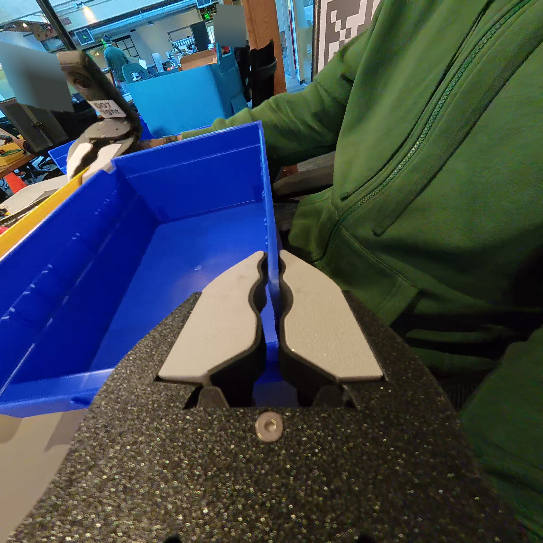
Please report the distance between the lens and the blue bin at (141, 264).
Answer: 30.4 cm
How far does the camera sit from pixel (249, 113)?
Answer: 44.2 cm
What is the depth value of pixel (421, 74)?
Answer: 25.2 cm
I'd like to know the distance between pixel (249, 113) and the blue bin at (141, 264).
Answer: 35.4 cm
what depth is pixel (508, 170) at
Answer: 19.7 cm
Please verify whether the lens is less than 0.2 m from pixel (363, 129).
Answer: No
